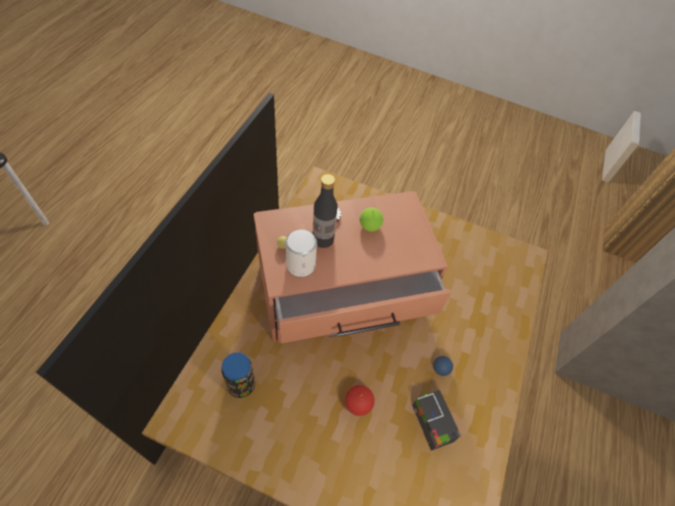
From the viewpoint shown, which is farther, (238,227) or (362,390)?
(238,227)

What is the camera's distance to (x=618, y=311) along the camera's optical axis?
1.772 meters

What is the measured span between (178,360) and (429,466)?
0.938m

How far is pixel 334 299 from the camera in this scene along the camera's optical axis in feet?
4.286

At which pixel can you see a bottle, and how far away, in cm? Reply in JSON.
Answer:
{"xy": [325, 213], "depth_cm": 113.2}

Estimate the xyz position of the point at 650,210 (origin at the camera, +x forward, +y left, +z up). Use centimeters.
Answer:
(228.4, -152.0, 20.7)

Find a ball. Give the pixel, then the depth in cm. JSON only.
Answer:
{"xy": [443, 365], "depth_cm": 131.4}

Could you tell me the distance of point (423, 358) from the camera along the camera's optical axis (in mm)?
1379

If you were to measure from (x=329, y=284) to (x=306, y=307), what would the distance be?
138 millimetres

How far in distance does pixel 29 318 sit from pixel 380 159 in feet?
6.576

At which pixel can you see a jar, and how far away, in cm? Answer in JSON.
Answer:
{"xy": [238, 374], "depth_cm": 116.2}

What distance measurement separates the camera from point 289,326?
115.4 centimetres

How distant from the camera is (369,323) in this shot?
1250 mm

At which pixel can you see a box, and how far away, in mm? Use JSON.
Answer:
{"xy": [435, 420], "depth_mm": 1207}

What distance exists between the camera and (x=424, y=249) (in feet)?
4.168

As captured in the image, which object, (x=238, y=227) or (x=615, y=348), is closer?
(x=238, y=227)

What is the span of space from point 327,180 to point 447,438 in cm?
70.6

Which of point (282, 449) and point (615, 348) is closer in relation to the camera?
point (282, 449)

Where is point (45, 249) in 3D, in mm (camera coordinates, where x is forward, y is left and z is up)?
(2340, 1448, 19)

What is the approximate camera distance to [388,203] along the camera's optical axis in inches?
53.27

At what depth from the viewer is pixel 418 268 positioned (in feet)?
4.046
